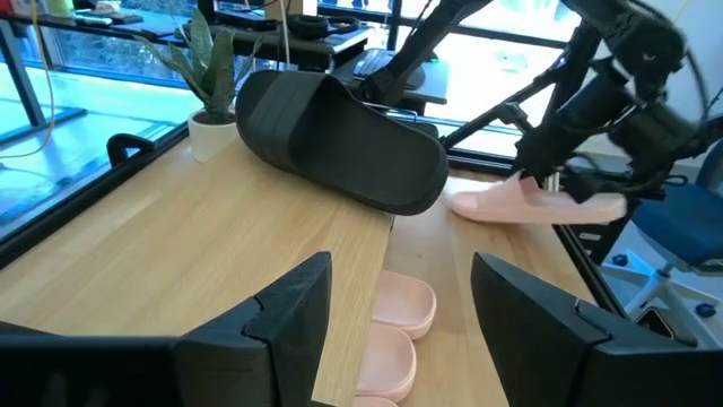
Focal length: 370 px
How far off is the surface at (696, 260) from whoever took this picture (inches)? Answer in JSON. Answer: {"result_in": 50.9}
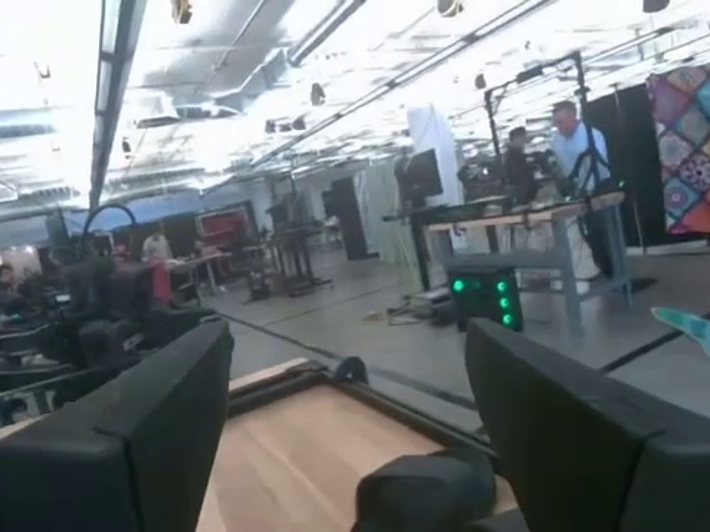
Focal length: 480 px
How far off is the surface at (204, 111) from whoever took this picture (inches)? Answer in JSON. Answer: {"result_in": 217.6}
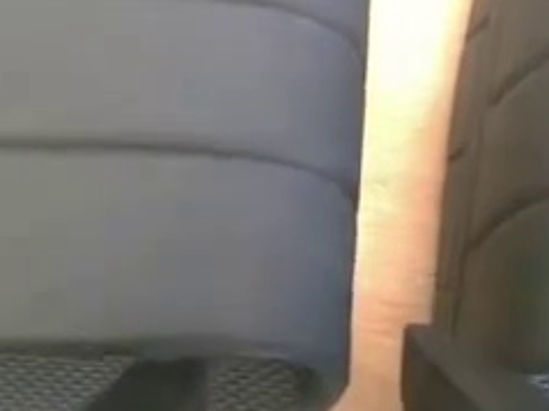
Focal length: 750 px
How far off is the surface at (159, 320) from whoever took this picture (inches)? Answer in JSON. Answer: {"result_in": 3.6}
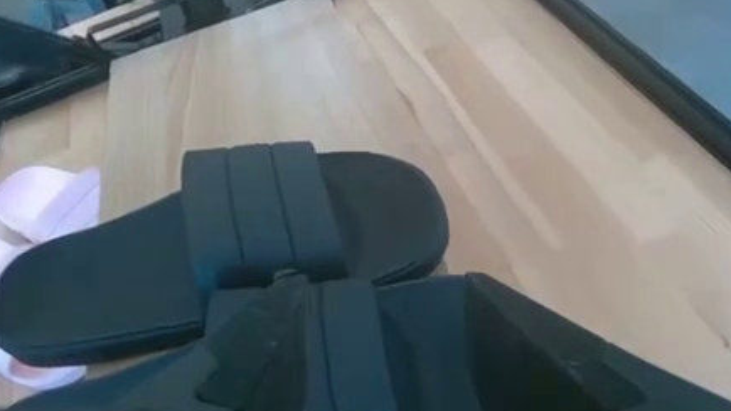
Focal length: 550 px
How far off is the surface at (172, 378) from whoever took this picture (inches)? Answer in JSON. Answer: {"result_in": 2.5}
